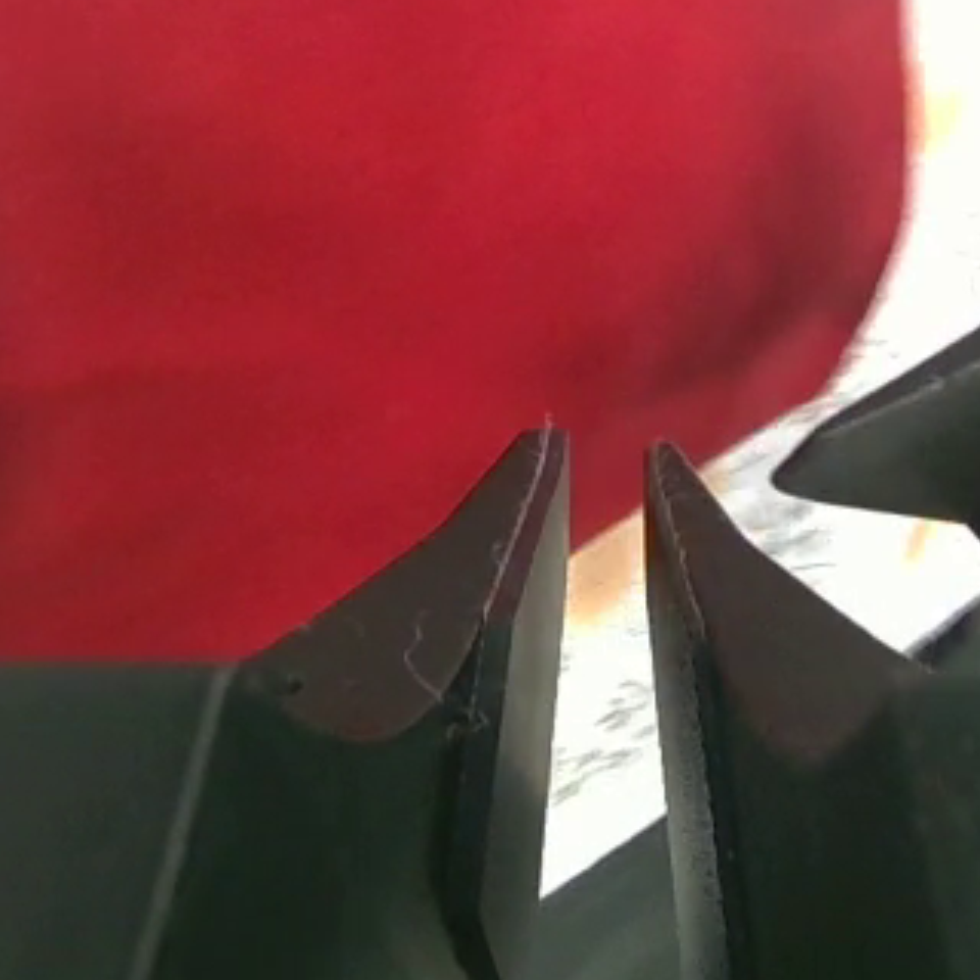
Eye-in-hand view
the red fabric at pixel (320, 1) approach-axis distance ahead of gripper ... 5.3 cm.
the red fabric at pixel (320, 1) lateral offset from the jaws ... Left: 3.7 cm.
